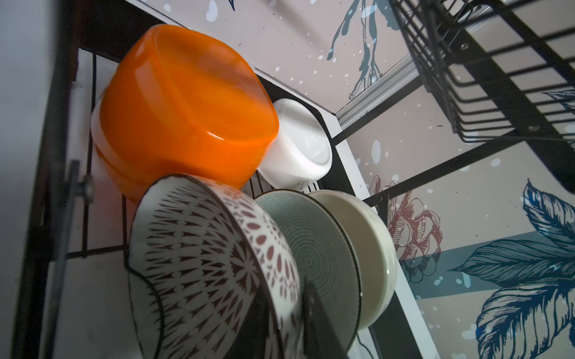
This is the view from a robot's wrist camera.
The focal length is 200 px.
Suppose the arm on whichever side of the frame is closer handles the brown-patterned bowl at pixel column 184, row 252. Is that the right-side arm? No.
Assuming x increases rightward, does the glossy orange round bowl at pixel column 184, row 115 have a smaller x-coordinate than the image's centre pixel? Yes.
